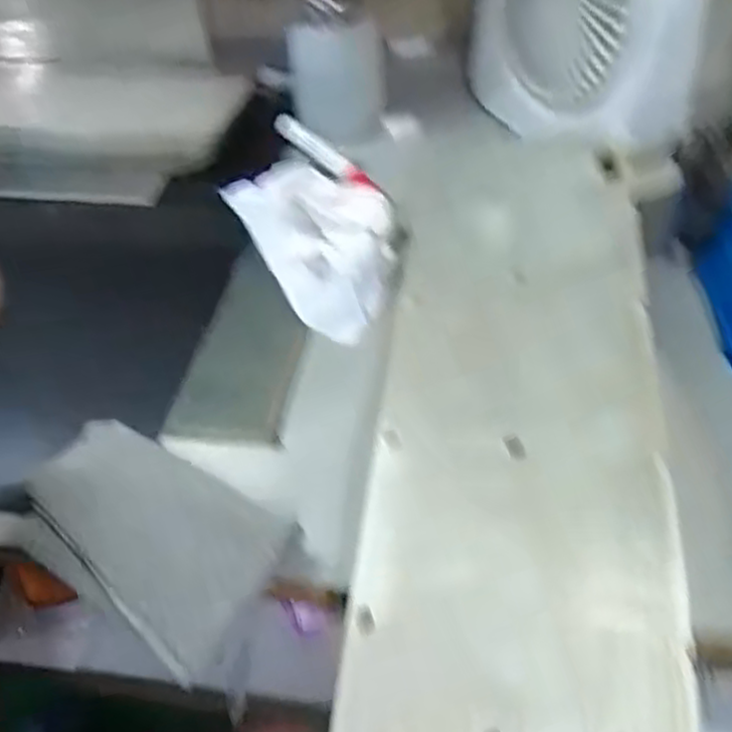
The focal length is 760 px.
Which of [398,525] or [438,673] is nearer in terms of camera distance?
[438,673]

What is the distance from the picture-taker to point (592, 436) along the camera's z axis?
332mm

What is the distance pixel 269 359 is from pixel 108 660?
250 millimetres

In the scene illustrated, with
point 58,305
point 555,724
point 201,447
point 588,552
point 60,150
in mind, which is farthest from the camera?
point 58,305

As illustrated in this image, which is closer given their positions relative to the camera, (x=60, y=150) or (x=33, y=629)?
(x=33, y=629)

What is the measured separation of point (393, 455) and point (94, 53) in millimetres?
563

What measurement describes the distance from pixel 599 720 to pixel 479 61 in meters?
0.56

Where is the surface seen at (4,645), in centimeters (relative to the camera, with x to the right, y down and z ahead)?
(-25.7, 19.9, 50.9)

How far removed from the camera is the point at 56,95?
69.3cm

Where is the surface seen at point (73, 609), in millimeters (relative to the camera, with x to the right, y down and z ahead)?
(-211, 175, 521)

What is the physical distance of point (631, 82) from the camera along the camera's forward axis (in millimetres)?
535

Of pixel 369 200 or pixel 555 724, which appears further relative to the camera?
pixel 369 200

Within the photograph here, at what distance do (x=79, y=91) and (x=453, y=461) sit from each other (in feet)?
1.78

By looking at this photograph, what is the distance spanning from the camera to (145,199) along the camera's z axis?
0.59 metres

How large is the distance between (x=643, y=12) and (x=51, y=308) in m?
0.72

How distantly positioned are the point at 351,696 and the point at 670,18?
1.506 feet

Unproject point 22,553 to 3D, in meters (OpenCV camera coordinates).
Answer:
(-0.168, 0.091, 0.355)

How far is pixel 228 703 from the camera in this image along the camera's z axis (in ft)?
1.57

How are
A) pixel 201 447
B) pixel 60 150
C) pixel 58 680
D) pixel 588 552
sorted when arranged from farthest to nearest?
pixel 60 150 → pixel 58 680 → pixel 201 447 → pixel 588 552

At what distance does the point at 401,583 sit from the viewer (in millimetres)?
282

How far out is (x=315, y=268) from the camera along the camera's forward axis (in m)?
0.50

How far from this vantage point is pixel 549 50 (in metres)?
0.59

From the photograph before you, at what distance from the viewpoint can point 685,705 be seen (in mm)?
253
